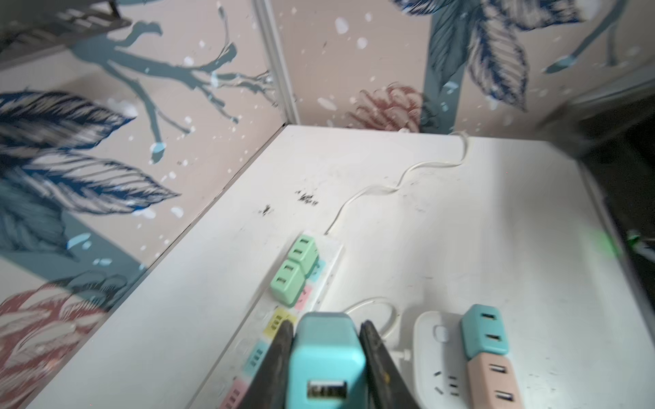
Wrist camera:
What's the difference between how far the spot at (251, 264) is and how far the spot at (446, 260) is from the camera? 0.056 m
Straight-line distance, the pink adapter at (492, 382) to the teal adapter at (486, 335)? 0.035 m
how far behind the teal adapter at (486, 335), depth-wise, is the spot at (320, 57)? 0.411 m
